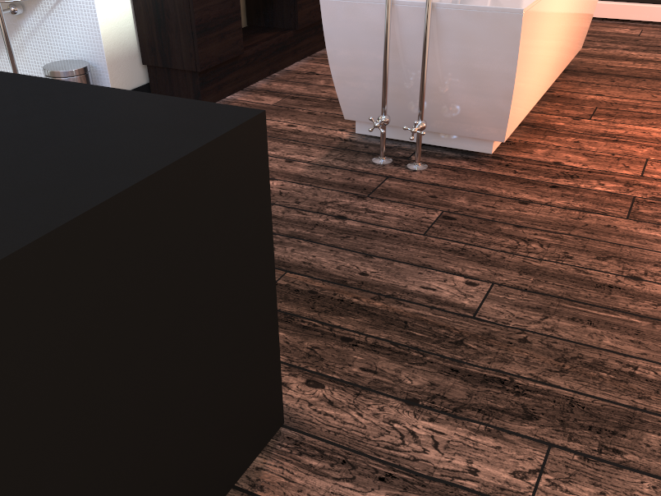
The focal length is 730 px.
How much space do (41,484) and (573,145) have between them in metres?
2.82

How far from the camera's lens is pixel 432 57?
287 cm

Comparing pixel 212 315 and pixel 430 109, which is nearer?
pixel 212 315

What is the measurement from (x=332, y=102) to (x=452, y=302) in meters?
1.96

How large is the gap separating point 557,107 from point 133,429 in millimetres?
3134

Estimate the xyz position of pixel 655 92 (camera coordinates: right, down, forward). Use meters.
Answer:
(1.72, -0.82, 3.93)

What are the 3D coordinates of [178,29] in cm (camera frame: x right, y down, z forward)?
(-75, -107, 356)

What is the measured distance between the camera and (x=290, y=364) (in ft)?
6.24

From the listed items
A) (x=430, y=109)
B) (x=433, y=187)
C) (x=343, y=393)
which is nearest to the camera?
(x=343, y=393)

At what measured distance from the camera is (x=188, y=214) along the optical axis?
1123mm

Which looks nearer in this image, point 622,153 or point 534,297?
point 534,297

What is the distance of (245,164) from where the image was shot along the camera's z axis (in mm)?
1243

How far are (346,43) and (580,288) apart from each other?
141 cm

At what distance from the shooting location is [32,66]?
3.78m

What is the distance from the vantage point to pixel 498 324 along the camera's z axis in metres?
2.05

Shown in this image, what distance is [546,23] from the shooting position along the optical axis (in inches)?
120

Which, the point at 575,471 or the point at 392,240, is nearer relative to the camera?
the point at 575,471

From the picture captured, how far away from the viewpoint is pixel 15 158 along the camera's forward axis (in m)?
1.08

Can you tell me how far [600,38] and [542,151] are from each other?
7.44 feet

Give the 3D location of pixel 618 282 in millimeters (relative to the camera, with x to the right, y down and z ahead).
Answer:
(876, 107, 2245)

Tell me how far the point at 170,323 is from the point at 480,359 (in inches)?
40.1

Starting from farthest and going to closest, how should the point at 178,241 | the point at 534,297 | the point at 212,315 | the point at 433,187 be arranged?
the point at 433,187, the point at 534,297, the point at 212,315, the point at 178,241

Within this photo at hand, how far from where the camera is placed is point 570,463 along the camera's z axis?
5.27 ft
